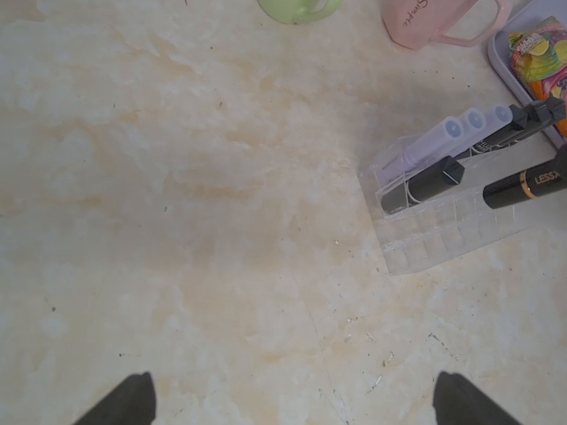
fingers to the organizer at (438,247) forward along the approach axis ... 0.187 metres
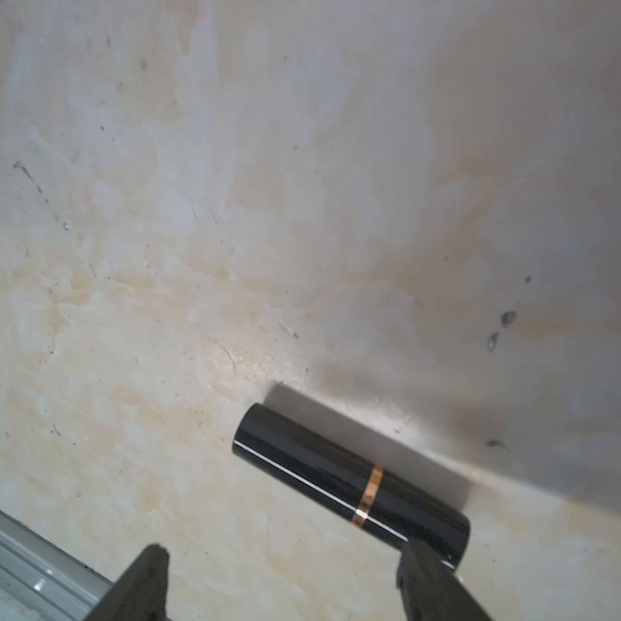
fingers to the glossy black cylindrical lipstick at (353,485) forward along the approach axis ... 0.024 metres
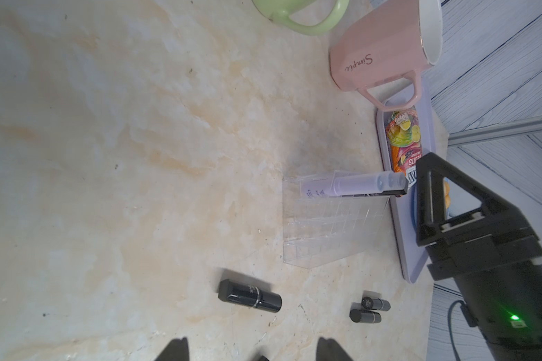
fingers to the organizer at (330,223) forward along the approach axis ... 0.229 metres
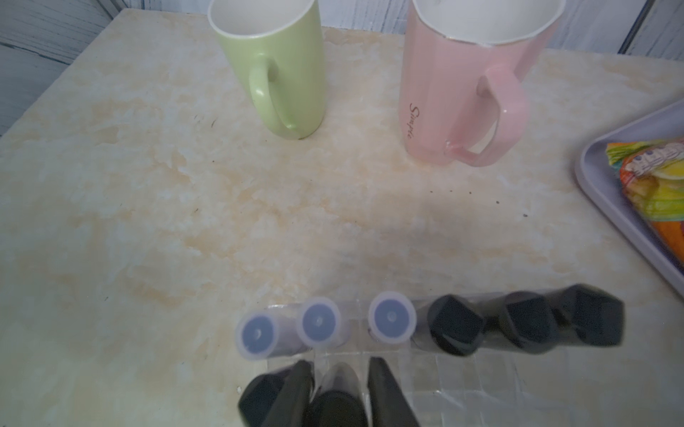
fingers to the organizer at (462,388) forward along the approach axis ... 0.037 metres
